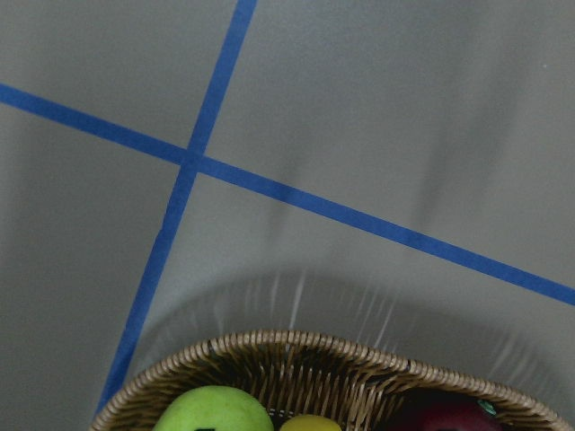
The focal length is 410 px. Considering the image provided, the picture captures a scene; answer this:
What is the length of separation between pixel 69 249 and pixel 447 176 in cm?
22.6

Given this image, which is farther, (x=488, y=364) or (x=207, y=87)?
(x=488, y=364)

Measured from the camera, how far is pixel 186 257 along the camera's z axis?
0.244 metres

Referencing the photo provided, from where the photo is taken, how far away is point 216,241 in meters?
0.244

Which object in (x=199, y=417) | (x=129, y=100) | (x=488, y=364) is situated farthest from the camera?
(x=488, y=364)

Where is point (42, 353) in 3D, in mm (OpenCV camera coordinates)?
(-147, 83, 247)

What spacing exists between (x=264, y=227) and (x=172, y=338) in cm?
8.8

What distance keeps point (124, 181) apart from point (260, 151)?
0.262 feet

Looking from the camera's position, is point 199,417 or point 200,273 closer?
point 199,417

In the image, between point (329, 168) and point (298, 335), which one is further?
point (329, 168)

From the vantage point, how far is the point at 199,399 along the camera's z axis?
21.4 centimetres

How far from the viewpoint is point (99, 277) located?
24.3 centimetres

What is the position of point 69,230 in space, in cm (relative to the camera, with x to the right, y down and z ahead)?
(-12.6, 0.9, 23.8)

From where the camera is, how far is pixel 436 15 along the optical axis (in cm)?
23.4

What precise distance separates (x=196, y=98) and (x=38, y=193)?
105mm

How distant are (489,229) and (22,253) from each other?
276 millimetres

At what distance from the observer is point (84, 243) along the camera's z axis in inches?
9.44

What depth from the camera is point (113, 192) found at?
0.778ft

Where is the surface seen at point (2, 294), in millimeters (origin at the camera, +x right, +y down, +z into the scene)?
(-167, 47, 241)

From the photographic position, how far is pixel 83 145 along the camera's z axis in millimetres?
233

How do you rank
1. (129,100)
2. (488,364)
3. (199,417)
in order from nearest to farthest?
(199,417), (129,100), (488,364)

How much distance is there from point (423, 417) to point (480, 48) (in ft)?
0.685

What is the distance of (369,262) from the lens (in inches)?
9.87
